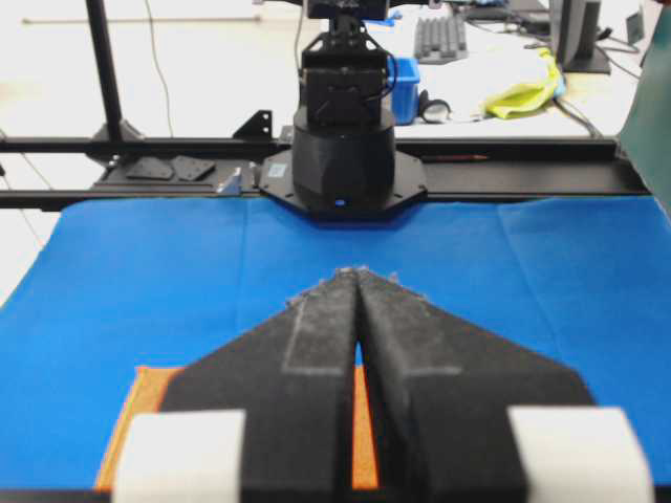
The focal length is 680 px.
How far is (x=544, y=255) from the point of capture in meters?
0.737

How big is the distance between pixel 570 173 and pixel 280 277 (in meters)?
0.441

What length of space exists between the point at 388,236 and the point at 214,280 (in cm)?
20.4

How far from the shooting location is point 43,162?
3.119 feet

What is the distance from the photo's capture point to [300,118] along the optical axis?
74.5 centimetres

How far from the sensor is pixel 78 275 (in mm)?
689

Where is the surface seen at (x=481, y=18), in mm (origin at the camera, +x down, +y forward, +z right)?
(-545, 1527, 337)

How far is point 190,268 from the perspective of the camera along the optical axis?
0.702 m

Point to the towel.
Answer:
(147, 393)

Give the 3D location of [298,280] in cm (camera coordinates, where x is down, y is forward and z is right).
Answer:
(1.9, 68.6, -3.3)

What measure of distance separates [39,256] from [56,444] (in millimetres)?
286

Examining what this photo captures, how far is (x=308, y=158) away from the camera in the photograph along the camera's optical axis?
2.472ft

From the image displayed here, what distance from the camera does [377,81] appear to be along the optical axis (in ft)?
2.217

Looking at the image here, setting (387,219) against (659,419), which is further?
(387,219)

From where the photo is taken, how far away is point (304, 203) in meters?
0.773

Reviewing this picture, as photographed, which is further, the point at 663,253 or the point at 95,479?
the point at 663,253

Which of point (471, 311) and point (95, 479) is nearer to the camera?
point (95, 479)

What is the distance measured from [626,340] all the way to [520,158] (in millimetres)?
377
